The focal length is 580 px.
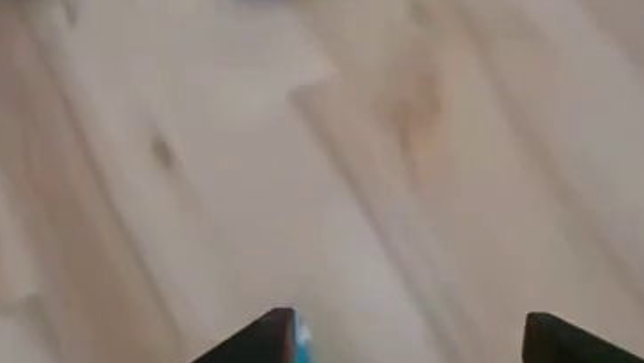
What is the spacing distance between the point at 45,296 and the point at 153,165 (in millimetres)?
60

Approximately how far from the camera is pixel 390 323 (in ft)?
0.641

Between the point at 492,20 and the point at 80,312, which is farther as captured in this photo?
the point at 492,20

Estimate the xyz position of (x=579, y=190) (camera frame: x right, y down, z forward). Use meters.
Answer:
(0.099, 0.003, 0.214)

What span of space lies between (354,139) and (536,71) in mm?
82

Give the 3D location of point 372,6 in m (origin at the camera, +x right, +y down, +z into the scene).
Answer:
(0.022, -0.074, 0.249)

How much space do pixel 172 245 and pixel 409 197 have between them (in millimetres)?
89

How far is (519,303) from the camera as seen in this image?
19.7cm

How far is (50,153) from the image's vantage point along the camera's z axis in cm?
22.5

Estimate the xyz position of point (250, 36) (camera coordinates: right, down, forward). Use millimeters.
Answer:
(-29, -59, 244)

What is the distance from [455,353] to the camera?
0.191 m

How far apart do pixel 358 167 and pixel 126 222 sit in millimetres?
88

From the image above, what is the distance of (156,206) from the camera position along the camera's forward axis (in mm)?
215

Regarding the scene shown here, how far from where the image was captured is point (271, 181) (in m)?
0.218

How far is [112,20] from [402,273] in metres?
0.159

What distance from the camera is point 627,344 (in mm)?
190

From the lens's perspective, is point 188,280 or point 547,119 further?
point 547,119

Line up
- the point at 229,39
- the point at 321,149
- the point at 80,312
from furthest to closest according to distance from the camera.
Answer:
the point at 229,39 → the point at 321,149 → the point at 80,312

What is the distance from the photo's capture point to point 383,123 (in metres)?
0.227

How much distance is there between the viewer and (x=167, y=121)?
0.752ft

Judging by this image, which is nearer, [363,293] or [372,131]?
[363,293]

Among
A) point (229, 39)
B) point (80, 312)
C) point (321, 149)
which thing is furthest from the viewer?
point (229, 39)

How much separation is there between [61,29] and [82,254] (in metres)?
0.099
